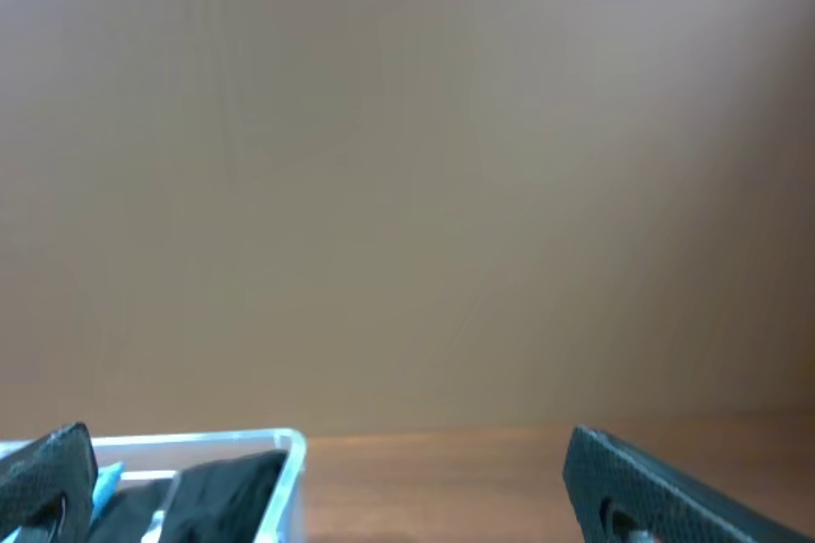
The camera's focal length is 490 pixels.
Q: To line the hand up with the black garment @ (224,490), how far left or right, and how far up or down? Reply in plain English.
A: Needs 10.2 cm left and 27.0 cm down to point at the black garment @ (224,490).
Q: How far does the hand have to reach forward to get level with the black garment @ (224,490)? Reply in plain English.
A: 22.5 cm more.
